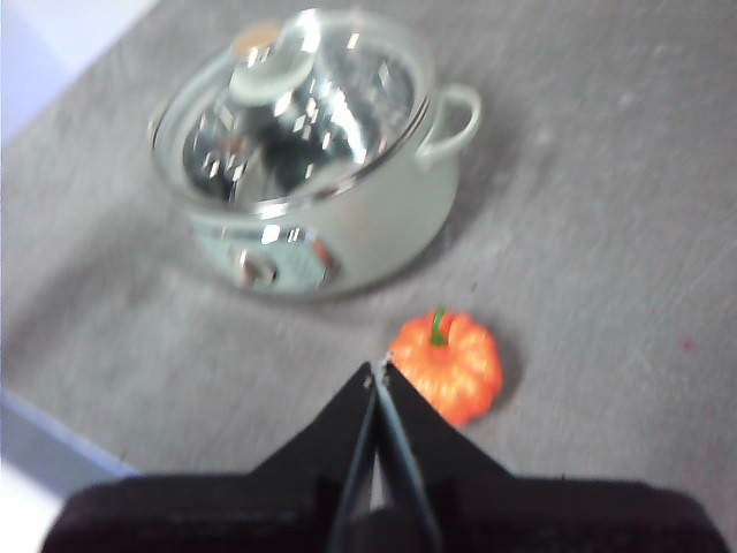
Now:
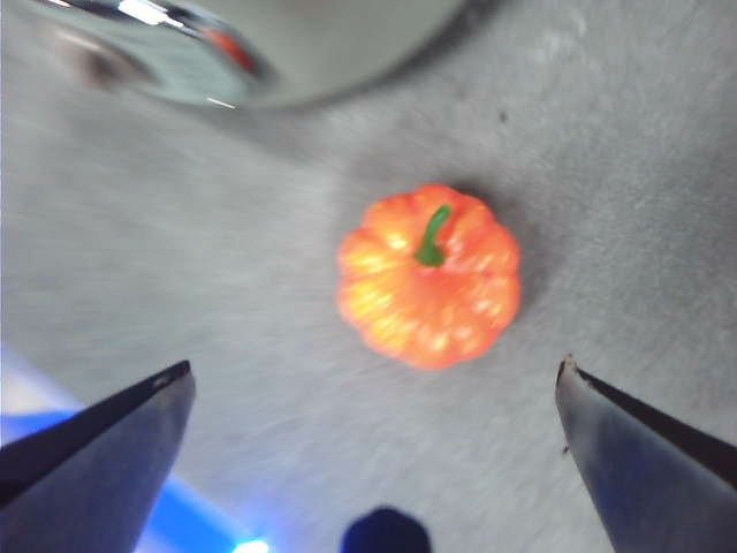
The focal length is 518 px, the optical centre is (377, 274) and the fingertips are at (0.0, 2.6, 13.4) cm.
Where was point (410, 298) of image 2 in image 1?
[431, 367]
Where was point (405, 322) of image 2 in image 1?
[430, 381]
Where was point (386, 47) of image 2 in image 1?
[400, 250]
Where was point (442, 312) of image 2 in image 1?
[451, 373]
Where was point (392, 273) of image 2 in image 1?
[417, 354]
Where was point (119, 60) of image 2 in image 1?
[265, 265]
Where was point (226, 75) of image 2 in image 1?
[317, 266]
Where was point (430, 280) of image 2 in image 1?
[441, 354]
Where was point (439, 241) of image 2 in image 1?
[442, 331]
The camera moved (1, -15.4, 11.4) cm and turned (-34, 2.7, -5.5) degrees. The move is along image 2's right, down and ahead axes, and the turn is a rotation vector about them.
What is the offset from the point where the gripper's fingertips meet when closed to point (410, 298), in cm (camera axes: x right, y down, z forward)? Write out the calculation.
Match in image 1: (431, 367)
Lens distortion: small
Without the rotation = (431, 367) rotated by (34, -2.7, 5.5) degrees = (415, 50)
Disparity in y = 50 − 298 = -248 px
Pixels from centre = 50 − 274 = -224 px
Depth = (focal length × move down − pixels from centre × move ahead) ÷ disparity = (518 × (-15.4) − (-224) × 11.4) ÷ (-248) = (-7977.2 − (-2553.6)) ÷ (-248) = -5423.6 ÷ (-248) = 21.9 cm
Right of the camera = (x − centre x) × depth ÷ focal length = (410 − 377) × 21.9 ÷ 518 = 1.4 cm
Down from the camera = (y − centre y) × depth ÷ focal length = (298 − 274) × 21.9 ÷ 518 = 1.0 cm
From the fingertips = (right, down, depth) − fingertips = (1.4, 1.0, 21.9) − (0.0, 2.6, 13.4) = (1.4, -1.6, 8.5) cm
If I closed now, would that point be between the fingertips? no
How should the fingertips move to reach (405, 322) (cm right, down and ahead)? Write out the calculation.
Match in image 1: (430, 381)
Lens distortion: small
Without the rotation = (430, 381) rotated by (34, -2.7, 5.5) degrees = (412, 66)
Disparity in y = 66 − 322 = -256 px
Pixels from centre = 66 − 274 = -208 px
Depth = (focal length × move down − pixels from centre × move ahead) ÷ disparity = (518 × (-15.4) − (-208) × 11.4) ÷ (-256) = (-7977.2 − (-2371.2)) ÷ (-256) = -5606 ÷ (-256) = 21.9 cm
Right of the camera = (x − centre x) × depth ÷ focal length = (405 − 377) × 21.9 ÷ 518 = 1.2 cm
Down from the camera = (y − centre y) × depth ÷ focal length = (322 − 274) × 21.9 ÷ 518 = 2.0 cm
From the fingertips = (right, down, depth) − fingertips = (1.2, 2.0, 21.9) − (0.0, 2.6, 13.4) = (1.2, -0.6, 8.5) cm
If I closed now, would that point be between the fingertips? no
